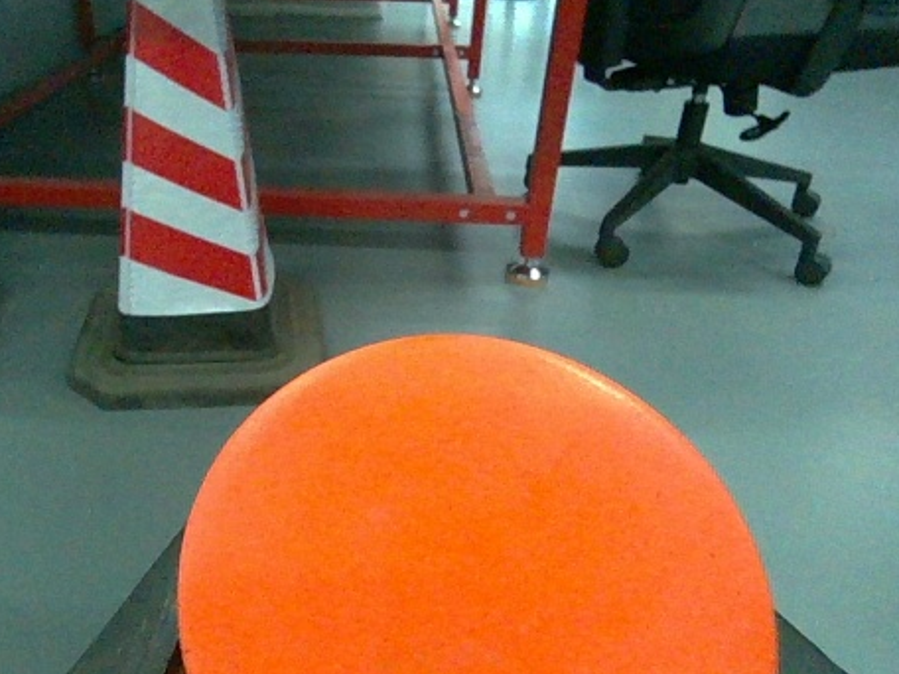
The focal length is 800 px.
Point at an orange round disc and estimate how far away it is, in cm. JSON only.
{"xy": [472, 582], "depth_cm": 6.1}
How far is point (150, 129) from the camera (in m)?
1.008
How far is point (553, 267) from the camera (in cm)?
149.8
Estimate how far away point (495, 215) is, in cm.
138.6
